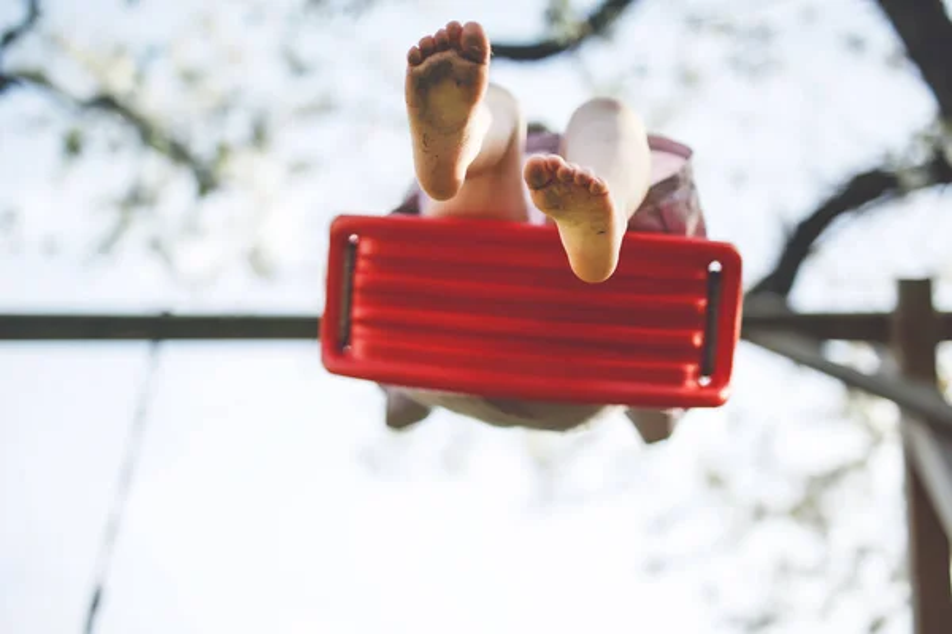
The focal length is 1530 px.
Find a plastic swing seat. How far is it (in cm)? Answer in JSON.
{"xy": [530, 314], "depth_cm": 154.1}
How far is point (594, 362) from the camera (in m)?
1.54
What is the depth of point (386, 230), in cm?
154.0
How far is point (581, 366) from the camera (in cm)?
154.0
